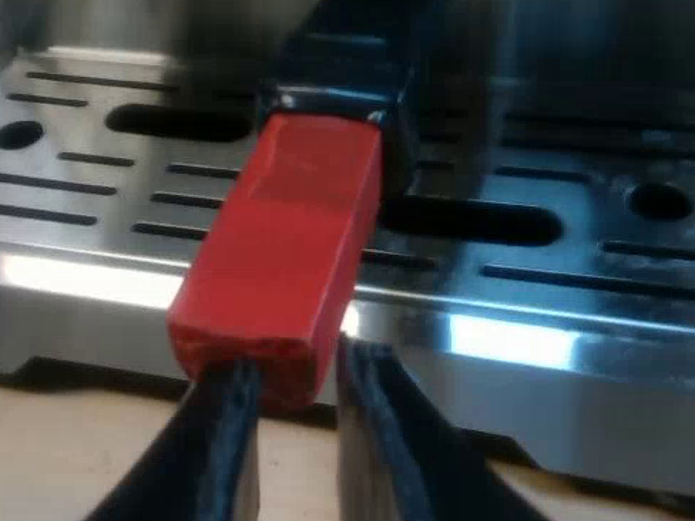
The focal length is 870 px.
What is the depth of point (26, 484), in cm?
27.8
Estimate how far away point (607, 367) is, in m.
0.226
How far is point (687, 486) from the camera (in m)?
0.236
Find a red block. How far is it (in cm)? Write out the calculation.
Location: (286, 239)
Edges: (211, 230), (355, 276)
Span in pixels = sqrt((355 - 211)^2 + (276 - 230)^2) = 151 px
Actual span: about 2.4 cm
Depth = focal length * actual span / span in pixels = 870 * 2.4 / 151 = 13.8 cm
